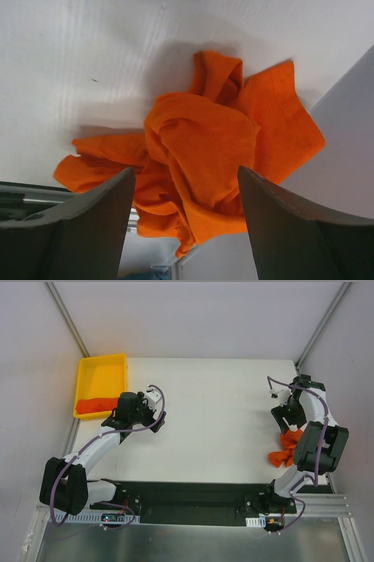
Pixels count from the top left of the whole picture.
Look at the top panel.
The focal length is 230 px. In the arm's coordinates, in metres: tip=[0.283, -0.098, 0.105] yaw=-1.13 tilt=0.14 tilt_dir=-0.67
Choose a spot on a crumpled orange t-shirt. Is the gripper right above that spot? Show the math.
Crumpled orange t-shirt: pixel (202, 140)
Going straight down, the gripper lands at: (181, 141)
Offset right in the picture ~ 0.016 m
Offset up in the picture ~ -0.004 m
Picture right, in the arm's axes = (cos(yaw), sin(yaw)) = (cos(-1.13), sin(-1.13)) = (0.427, -0.904)
Picture up, in the arm's axes = (-sin(yaw), cos(yaw)) = (0.904, 0.427)
Move = offset right * picture right + offset up * picture up = 0.016 * (0.427, -0.904) + (-0.004) * (0.904, 0.427) = (0.003, -0.016) m
Goal = tip + move = (0.283, -0.098) + (0.003, -0.016) = (0.286, -0.114) m
Distance to move = sqrt(0.003**2 + (-0.016)**2) = 0.016 m
Lined up (within 0.02 m)? 0.016 < 0.02, so yes
